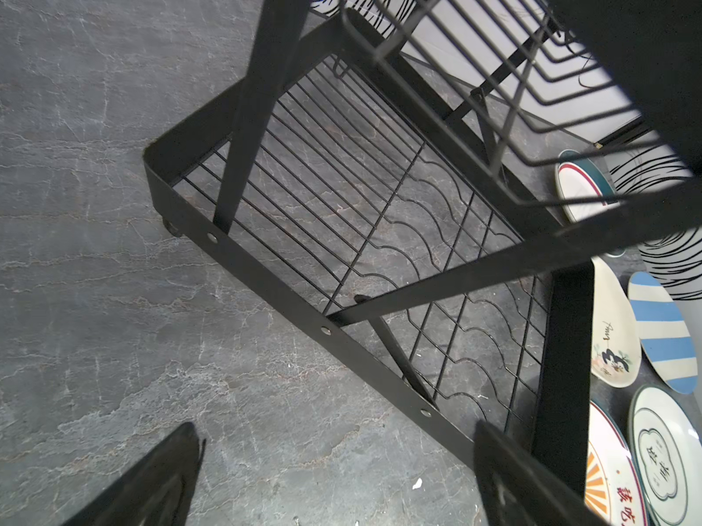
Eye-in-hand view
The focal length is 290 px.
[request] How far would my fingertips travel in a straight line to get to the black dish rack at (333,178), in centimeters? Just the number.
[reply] 25.9
